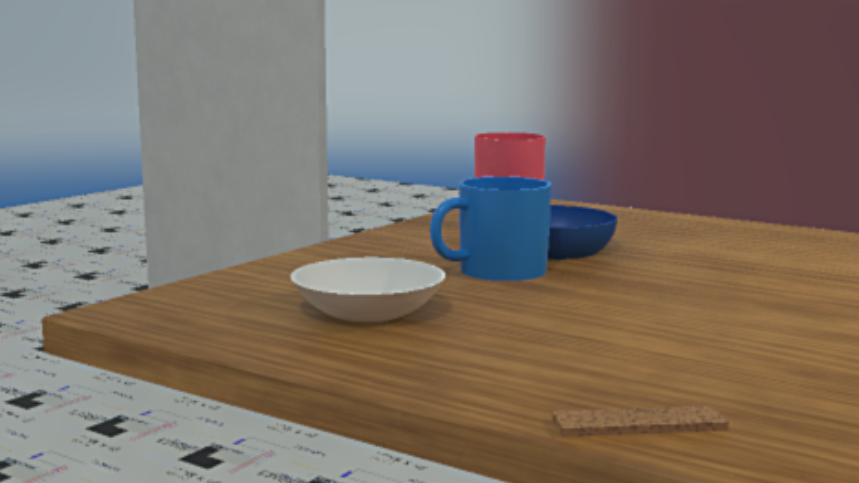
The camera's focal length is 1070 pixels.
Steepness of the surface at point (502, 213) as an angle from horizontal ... 89 degrees
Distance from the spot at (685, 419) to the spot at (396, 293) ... 24.6 centimetres
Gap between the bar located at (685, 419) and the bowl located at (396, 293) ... 19.3 centimetres
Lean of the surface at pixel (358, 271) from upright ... 36 degrees
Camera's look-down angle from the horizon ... 12 degrees
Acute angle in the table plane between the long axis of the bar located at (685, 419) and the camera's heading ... 84 degrees
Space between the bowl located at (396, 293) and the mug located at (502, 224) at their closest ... 5.3 centimetres
